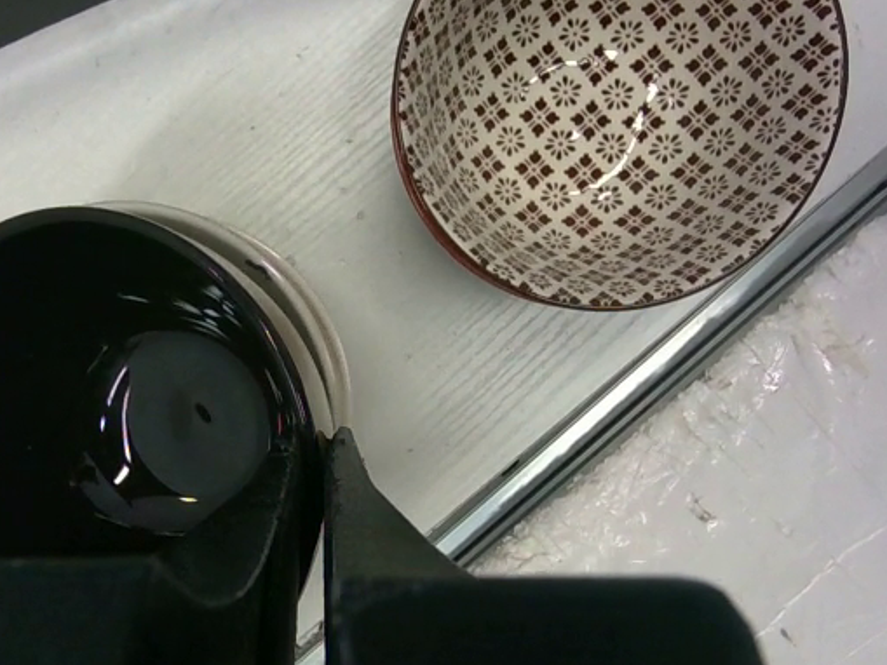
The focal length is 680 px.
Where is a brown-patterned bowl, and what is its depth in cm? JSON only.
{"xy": [619, 115], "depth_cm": 22.5}
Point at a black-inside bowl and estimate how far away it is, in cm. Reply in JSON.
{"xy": [96, 394], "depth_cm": 19.7}
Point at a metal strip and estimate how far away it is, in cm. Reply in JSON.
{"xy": [654, 394], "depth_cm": 25.3}
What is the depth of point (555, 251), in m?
0.22
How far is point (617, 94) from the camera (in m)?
0.22
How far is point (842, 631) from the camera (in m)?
0.26
